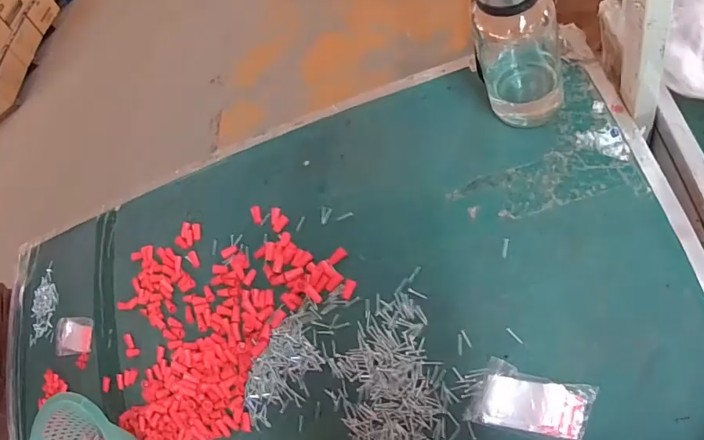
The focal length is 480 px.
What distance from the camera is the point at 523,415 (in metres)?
0.390

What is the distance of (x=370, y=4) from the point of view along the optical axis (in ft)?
6.309

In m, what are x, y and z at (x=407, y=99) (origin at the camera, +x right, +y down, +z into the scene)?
(0.069, -0.155, 0.612)

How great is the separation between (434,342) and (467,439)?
0.102 m

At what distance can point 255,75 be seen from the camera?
2.037 m

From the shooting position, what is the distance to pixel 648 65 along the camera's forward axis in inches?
15.20

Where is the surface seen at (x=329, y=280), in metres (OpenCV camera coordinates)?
(-0.027, 0.066, 0.534)

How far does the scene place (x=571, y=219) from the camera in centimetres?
45.4

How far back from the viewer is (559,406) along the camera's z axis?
0.377m

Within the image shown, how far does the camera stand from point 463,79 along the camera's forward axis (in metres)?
0.592

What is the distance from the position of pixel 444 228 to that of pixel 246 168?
318 millimetres

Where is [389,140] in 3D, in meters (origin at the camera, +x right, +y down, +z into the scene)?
(0.046, -0.098, 0.594)

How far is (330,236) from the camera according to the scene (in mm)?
563

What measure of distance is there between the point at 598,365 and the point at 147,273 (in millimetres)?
600

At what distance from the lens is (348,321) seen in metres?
0.511
